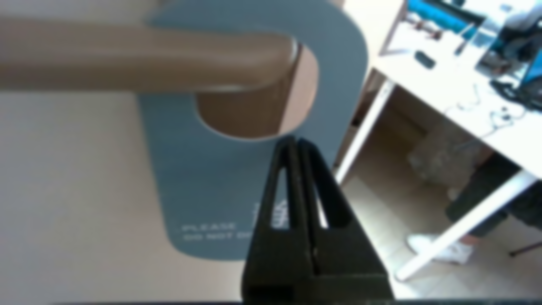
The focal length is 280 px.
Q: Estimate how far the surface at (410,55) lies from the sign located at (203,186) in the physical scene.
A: Around 43.7in.
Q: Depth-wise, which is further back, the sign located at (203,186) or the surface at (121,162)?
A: The surface at (121,162).
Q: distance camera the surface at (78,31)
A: Around 3.0in.
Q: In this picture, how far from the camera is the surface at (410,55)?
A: Around 40.4in.
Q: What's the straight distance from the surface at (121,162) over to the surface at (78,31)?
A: Around 5.5in.
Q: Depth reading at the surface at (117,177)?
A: Around 8.2in.
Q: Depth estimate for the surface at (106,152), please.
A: Around 7.5in.
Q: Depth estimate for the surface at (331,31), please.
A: Around 4.2in.
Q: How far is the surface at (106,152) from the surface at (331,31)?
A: Around 6.6in.
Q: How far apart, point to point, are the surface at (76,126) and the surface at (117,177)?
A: Around 2.1in.
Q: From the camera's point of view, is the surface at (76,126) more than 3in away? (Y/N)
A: Y.
